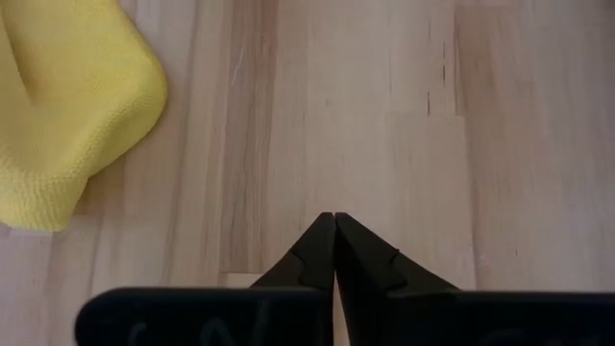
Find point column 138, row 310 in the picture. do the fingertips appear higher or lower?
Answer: The fingertips are higher in the picture.
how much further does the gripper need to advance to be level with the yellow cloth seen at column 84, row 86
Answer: 2.7 inches or so.
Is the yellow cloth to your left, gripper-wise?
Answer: yes
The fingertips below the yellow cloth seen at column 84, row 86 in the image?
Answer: Yes.
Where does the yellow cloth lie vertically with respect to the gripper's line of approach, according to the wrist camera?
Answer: A correction of 1.8 inches up.
